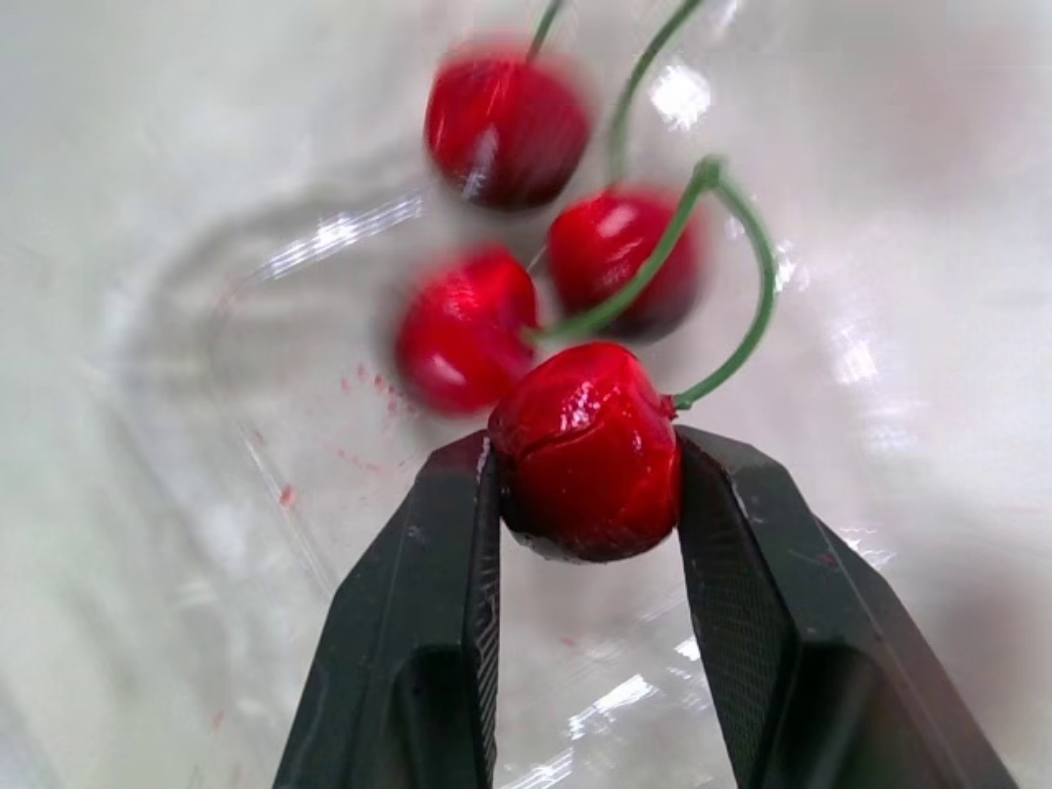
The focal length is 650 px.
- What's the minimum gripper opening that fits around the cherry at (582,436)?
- 2.5 cm
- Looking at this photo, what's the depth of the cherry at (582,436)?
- 8.5 cm
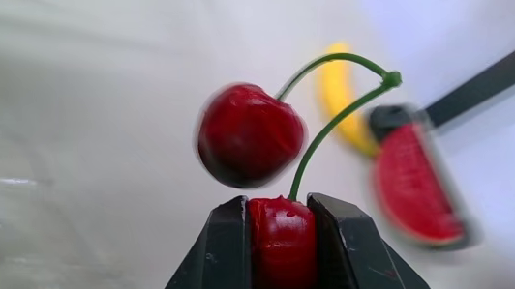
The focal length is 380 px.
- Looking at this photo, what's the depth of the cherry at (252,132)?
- 8.8 cm
